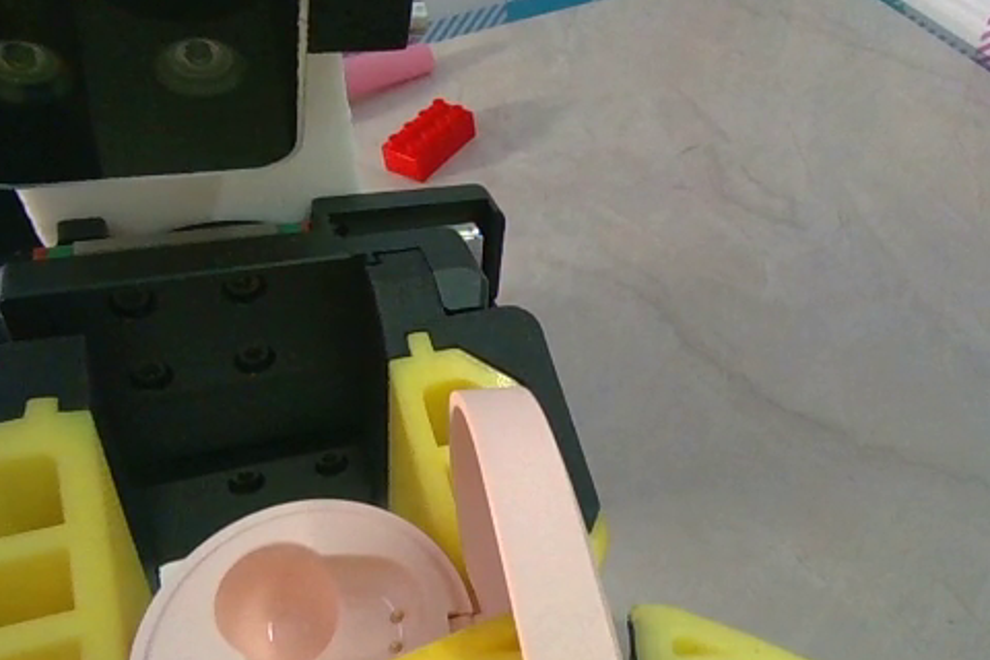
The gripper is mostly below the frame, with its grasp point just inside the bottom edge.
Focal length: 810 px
**tool tip to the lid @ (533, 537), distance please
[centimeters] Round it. Reply in plain English.**
From the fingertips, the distance to the lid @ (533, 537) comes to 3 centimetres.

